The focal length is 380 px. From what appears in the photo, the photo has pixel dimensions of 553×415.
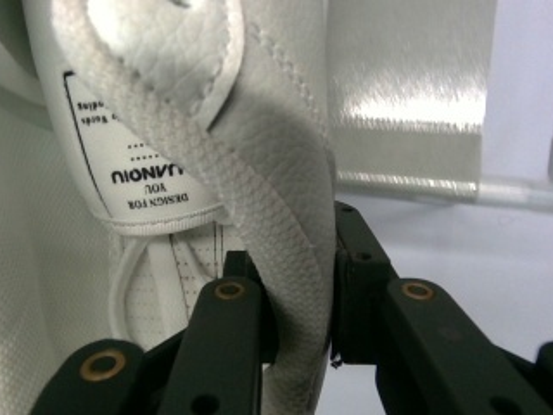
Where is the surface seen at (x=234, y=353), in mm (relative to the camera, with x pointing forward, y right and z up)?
(58, -7, -23)

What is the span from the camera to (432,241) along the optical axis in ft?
1.07

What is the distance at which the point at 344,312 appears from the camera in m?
0.08

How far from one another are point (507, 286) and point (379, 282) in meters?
0.29

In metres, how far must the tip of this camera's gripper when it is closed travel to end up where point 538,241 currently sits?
0.28

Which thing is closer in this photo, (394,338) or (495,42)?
(394,338)

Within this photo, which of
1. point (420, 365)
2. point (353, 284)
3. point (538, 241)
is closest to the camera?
point (420, 365)

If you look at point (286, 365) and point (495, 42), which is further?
point (495, 42)

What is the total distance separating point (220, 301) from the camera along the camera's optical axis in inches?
2.84

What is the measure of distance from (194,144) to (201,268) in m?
0.11

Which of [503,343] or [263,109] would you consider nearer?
[263,109]

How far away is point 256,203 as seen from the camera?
2.72 inches

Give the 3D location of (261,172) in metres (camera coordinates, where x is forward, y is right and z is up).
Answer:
(0.067, -0.003, 0.006)

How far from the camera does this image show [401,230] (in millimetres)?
332

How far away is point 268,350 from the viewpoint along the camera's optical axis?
3.19 inches

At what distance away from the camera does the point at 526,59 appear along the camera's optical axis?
0.998 feet

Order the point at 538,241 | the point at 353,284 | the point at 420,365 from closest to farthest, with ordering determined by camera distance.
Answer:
the point at 420,365 < the point at 353,284 < the point at 538,241

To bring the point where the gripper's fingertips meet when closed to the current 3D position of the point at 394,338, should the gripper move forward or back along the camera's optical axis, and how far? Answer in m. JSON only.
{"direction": "back", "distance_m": 0.044}

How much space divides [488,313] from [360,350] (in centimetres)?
29.1

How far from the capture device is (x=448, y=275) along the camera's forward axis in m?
0.32

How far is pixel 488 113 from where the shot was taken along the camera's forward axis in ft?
1.02

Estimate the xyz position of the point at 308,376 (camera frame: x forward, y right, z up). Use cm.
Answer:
(8.4, 0.7, -3.8)

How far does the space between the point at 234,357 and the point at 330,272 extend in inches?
1.24

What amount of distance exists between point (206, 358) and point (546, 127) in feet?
1.13

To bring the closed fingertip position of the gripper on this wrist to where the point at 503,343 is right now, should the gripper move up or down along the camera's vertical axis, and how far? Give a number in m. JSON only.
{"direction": "down", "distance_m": 0.107}

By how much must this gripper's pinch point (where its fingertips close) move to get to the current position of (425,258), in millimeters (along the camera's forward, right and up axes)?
(215, 123, -38)

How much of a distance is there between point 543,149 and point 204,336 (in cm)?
33.8
